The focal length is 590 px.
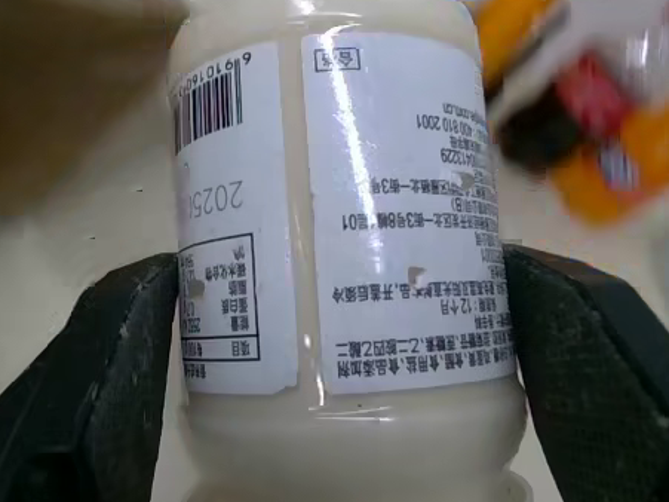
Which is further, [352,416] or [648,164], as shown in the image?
[648,164]

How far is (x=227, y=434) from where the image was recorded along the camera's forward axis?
0.268ft

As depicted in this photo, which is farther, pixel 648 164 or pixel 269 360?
pixel 648 164

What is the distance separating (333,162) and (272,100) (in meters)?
0.014

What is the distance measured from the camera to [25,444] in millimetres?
58

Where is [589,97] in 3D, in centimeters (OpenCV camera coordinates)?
(17.1, -10.4, 40.4)

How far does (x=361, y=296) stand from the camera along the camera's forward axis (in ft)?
0.261

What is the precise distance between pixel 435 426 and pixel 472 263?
2.4cm

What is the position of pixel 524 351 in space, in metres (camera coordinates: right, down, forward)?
(0.029, 0.016, 0.095)

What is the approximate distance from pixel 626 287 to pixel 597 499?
2.7 centimetres

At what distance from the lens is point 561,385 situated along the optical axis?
0.084m

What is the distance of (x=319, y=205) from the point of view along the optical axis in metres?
0.082

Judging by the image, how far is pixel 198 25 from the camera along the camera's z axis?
95 millimetres

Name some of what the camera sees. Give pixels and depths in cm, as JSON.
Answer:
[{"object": "bottle", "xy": [337, 260], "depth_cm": 8.0}]

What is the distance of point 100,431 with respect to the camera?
0.207 ft

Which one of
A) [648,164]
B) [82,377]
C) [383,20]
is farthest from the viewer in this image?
[648,164]

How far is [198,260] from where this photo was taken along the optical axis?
8.9cm

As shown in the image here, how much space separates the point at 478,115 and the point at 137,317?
0.064 metres
